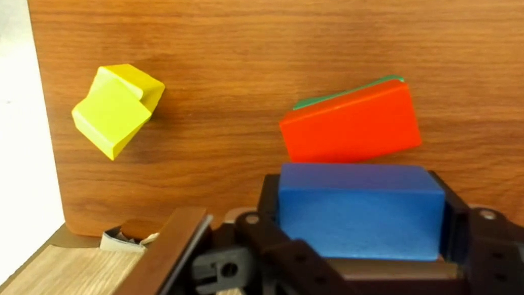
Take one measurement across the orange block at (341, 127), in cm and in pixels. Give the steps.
Real size ≈ 6.0 cm
Edges: (285, 143), (413, 108)
Apparent size = √((413 - 285)² + (143 - 108)²) = 133 px
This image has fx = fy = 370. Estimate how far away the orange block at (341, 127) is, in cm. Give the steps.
Distance = focal length × real size / apparent size = 370 × 6.0 / 133 = 16.7 cm
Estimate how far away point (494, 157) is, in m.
0.23
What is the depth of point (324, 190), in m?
0.14
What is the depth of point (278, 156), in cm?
24.2
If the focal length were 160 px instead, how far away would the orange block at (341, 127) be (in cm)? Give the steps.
Distance = focal length × real size / apparent size = 160 × 6.0 / 133 = 7.2 cm
